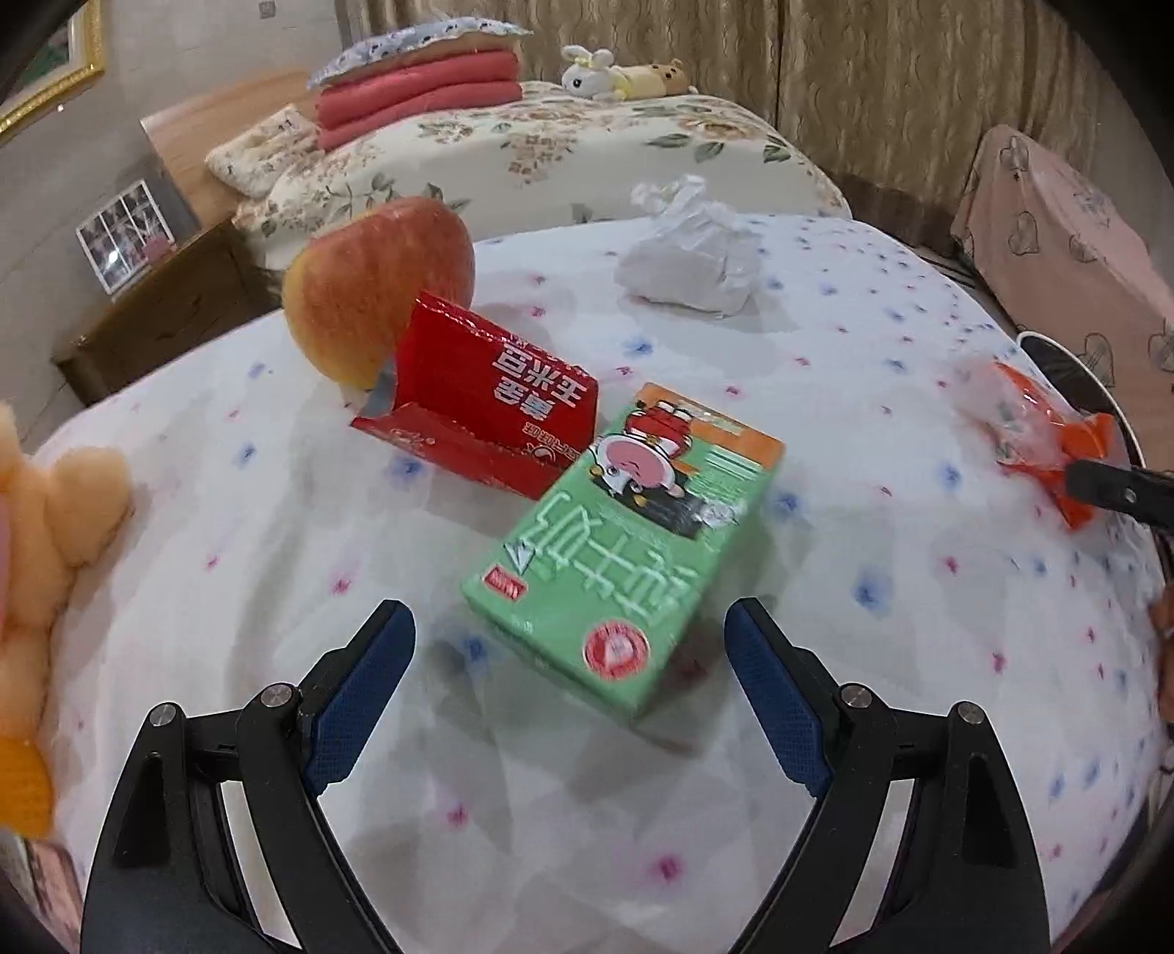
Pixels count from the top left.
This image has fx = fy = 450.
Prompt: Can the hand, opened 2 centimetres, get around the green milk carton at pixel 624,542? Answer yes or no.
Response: No.

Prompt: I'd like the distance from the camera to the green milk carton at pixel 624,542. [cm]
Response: 10.5 centimetres.

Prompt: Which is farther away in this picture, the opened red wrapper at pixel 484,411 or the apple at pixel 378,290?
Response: The apple.

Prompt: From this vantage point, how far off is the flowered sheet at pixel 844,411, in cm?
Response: 16.4 centimetres.

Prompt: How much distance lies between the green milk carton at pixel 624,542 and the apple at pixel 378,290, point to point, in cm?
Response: 12.7 centimetres.

